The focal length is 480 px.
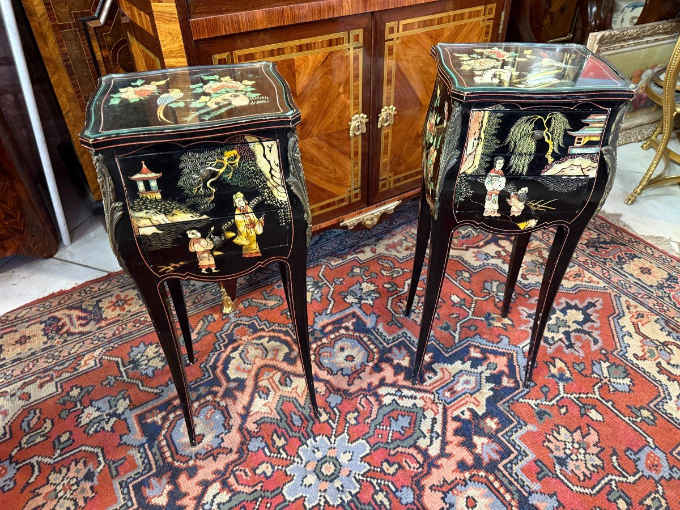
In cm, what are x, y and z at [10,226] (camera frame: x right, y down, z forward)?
(-133, -11, 194)

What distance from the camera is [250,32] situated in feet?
4.39

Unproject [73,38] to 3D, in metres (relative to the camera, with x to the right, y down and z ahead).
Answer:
(-1.05, -0.85, 1.90)

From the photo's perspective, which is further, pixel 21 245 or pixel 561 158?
pixel 21 245

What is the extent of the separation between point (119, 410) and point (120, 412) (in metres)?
0.01

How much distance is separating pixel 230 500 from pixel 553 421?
94cm

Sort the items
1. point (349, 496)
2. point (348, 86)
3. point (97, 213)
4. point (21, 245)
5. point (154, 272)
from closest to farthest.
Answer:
point (154, 272)
point (349, 496)
point (348, 86)
point (21, 245)
point (97, 213)

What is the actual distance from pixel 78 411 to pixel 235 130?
3.54 ft

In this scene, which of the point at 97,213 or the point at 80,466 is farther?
the point at 97,213

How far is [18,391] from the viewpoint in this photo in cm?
153

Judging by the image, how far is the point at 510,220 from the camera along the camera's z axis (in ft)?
3.88

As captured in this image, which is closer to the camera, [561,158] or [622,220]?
[561,158]

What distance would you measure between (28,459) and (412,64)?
5.60ft

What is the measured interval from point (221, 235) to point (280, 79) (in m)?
0.40

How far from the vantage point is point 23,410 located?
4.83ft

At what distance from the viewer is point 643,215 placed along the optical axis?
2.32 m

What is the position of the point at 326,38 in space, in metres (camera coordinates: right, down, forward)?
(-0.04, -0.66, 1.47)

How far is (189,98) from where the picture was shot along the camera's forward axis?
1.04m

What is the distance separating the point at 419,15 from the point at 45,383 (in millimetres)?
1720

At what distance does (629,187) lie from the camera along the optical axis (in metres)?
2.51

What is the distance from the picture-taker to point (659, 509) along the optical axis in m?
1.21

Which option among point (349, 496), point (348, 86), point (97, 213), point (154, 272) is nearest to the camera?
point (154, 272)

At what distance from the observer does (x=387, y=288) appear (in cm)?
189
